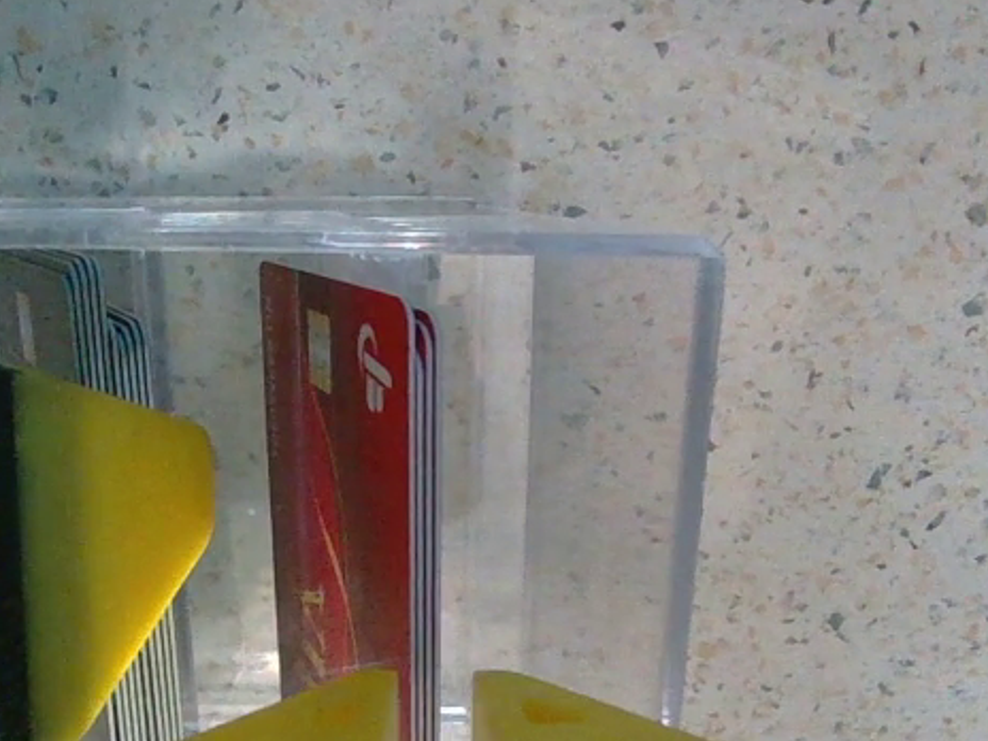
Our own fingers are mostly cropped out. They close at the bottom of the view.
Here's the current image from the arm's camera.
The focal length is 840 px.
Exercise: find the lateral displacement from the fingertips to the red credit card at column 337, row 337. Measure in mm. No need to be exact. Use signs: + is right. -13
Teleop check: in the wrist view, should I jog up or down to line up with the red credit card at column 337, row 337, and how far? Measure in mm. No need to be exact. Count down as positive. -30
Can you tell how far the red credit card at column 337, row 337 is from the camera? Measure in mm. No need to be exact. 112
